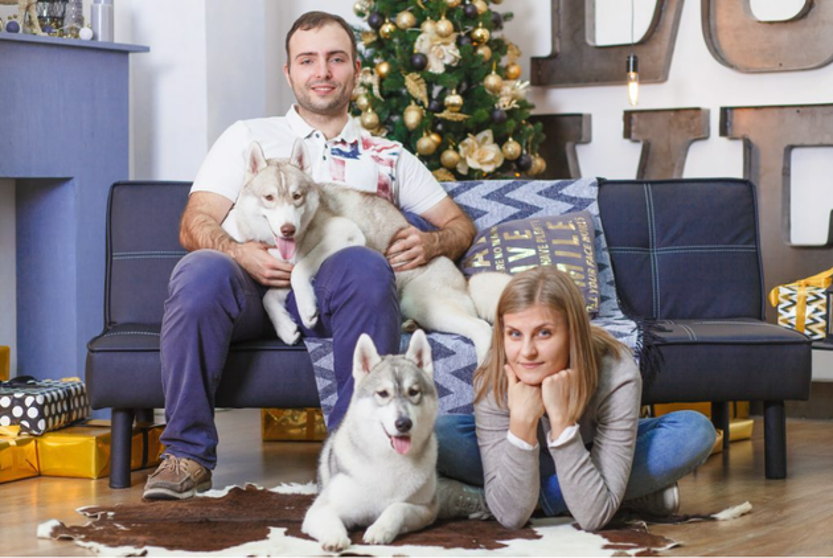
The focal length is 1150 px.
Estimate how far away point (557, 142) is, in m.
5.29
